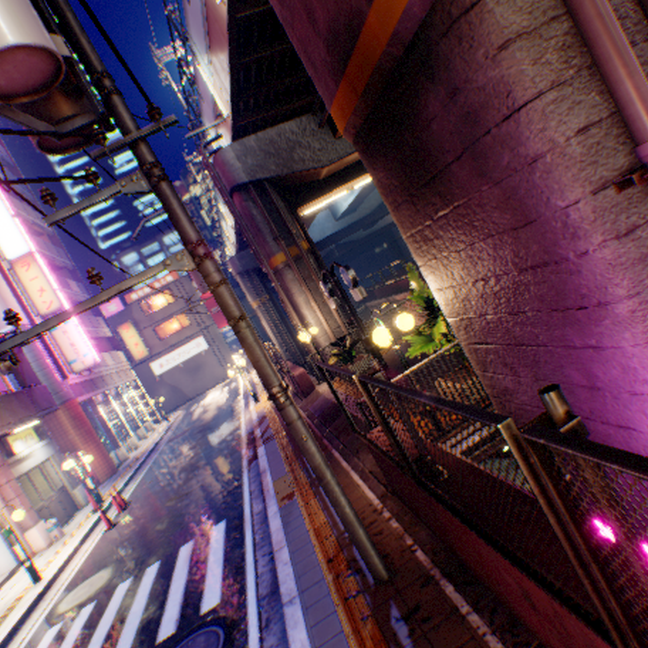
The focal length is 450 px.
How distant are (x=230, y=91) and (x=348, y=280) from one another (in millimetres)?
6938

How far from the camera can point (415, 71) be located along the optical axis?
4025mm

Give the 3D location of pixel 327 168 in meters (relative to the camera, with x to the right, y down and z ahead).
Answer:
(0.11, -5.76, 16.83)

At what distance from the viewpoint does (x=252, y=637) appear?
5.65 m

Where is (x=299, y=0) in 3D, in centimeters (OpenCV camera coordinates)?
(-29, -363, 509)

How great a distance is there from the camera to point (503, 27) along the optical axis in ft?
10.6

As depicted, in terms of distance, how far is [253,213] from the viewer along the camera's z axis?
1667 cm

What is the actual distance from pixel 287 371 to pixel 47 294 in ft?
53.7

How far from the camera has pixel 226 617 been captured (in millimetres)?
6342

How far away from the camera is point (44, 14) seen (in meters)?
4.46

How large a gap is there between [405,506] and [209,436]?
52.9ft

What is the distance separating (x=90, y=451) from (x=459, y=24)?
2523 cm

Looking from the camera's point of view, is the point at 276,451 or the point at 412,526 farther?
the point at 276,451

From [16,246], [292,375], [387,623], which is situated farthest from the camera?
[16,246]

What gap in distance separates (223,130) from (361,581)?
15435 mm

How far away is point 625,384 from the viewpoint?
372cm

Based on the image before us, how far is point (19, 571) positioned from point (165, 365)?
113 feet

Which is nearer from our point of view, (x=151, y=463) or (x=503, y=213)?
(x=503, y=213)

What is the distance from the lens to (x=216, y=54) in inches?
476

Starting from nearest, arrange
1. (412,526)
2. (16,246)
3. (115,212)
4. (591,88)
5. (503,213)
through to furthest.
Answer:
(591,88) → (503,213) → (412,526) → (16,246) → (115,212)

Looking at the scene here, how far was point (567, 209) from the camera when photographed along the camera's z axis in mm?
3406

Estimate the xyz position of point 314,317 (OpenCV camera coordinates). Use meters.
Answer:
(-0.37, -0.24, 17.09)

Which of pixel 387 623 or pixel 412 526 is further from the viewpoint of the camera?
pixel 412 526
